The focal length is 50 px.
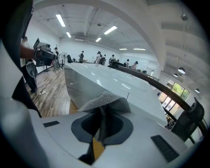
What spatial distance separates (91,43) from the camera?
167.23 inches

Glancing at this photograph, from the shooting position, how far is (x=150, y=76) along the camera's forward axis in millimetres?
2193

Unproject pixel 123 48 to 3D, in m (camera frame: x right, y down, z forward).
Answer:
(2.091, -3.921, 4.609)

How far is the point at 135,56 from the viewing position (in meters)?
4.292

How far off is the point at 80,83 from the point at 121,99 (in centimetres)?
12.4

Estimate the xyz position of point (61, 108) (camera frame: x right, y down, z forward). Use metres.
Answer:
(-1.015, 0.560, 0.852)

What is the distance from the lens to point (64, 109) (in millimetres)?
873

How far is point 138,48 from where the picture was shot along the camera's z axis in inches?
127.24

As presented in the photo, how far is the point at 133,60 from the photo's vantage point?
451.2cm

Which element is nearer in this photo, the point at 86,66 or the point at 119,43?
the point at 86,66

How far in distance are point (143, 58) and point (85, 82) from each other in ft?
19.030

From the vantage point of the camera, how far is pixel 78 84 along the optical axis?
0.156 m

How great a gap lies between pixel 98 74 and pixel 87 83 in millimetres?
50

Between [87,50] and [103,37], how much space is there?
2.162m

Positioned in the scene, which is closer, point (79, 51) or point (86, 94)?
point (86, 94)

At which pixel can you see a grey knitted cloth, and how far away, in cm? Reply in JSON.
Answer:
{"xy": [105, 102], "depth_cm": 8.3}

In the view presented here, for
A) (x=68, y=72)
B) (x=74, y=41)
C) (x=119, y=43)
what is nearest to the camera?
(x=68, y=72)

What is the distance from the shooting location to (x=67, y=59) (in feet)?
12.423
